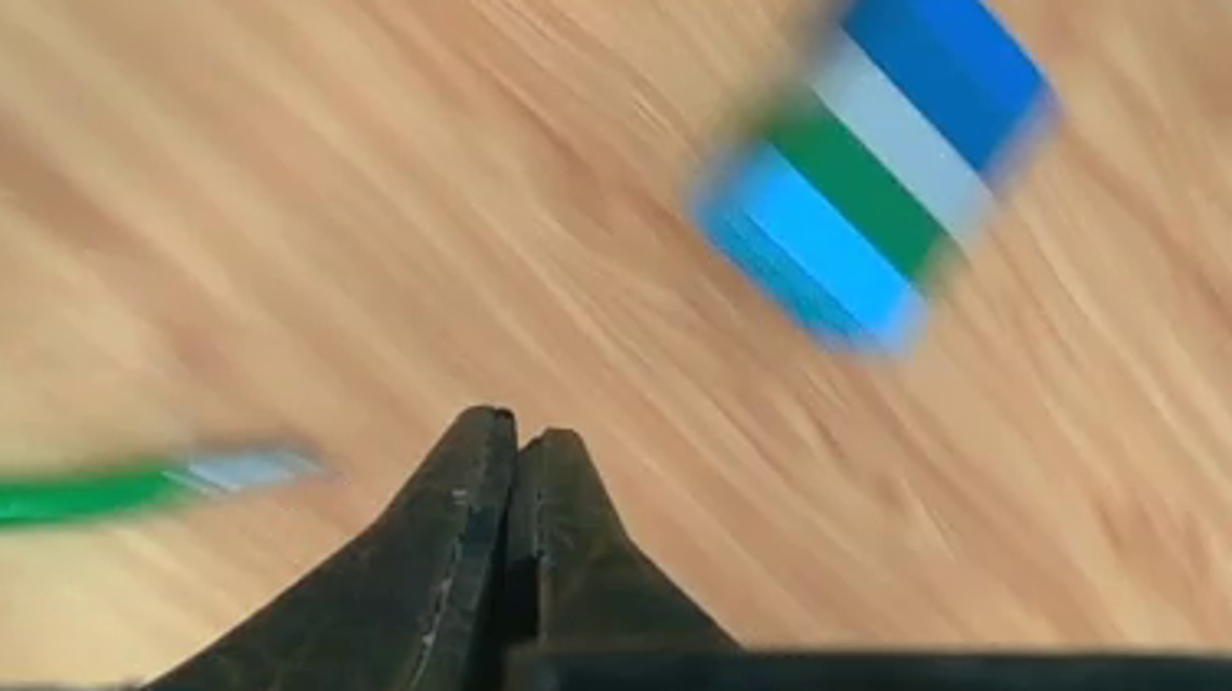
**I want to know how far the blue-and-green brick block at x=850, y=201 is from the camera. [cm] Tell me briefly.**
The range from the camera to the blue-and-green brick block at x=850, y=201 is 38.8 centimeters.

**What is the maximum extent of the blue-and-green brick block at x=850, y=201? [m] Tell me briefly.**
In real life, the blue-and-green brick block at x=850, y=201 is about 0.104 meters long.

